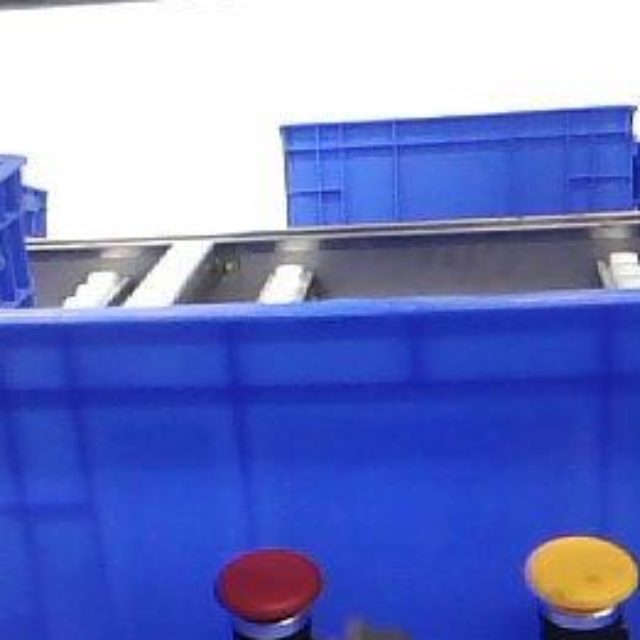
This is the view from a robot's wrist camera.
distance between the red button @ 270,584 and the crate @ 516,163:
1149 mm
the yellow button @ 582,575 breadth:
38 mm
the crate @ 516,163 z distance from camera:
1492 mm
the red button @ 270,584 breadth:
38 mm
